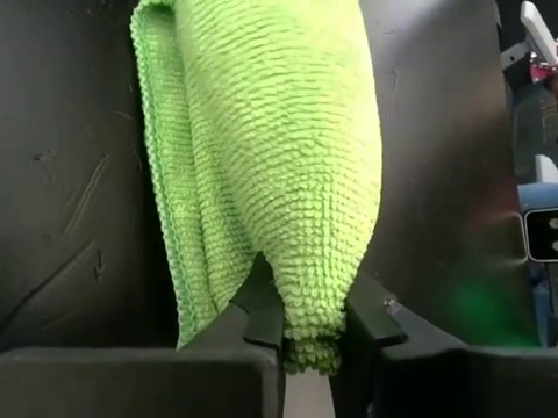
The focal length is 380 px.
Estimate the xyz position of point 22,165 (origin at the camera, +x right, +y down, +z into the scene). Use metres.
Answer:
(-0.060, -0.010, 0.085)

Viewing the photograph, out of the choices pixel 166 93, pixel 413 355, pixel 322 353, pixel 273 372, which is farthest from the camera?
pixel 166 93

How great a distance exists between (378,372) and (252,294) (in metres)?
0.028

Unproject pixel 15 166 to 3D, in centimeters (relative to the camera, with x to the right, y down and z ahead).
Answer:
(-6.1, -1.0, 8.4)

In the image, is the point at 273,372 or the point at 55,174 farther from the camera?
the point at 55,174

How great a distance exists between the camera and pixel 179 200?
10.7 centimetres

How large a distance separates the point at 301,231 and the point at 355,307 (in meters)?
0.020

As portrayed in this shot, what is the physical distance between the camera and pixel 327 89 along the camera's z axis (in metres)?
0.089

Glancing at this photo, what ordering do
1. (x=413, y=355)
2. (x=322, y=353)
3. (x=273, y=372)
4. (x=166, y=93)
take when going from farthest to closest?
1. (x=166, y=93)
2. (x=322, y=353)
3. (x=413, y=355)
4. (x=273, y=372)

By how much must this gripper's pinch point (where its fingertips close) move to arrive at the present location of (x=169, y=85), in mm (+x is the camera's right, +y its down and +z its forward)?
(-39, -57, 0)

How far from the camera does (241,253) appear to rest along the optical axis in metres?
0.098

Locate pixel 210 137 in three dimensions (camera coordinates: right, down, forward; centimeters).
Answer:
(-1.8, -1.9, 10.0)

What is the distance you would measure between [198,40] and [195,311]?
72 mm

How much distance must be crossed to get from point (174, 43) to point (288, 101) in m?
0.048

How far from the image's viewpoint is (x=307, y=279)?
81mm

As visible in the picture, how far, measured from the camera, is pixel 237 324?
6.4 cm

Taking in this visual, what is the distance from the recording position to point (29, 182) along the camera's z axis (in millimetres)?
86

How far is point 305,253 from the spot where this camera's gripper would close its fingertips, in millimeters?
29

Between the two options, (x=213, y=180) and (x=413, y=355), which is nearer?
(x=413, y=355)

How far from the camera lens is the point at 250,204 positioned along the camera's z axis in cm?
9.0

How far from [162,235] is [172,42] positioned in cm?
5.7

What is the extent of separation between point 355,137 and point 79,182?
7.0 cm

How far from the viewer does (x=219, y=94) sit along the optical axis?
9.3cm

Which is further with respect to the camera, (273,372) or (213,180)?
(213,180)

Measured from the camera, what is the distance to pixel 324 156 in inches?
3.40
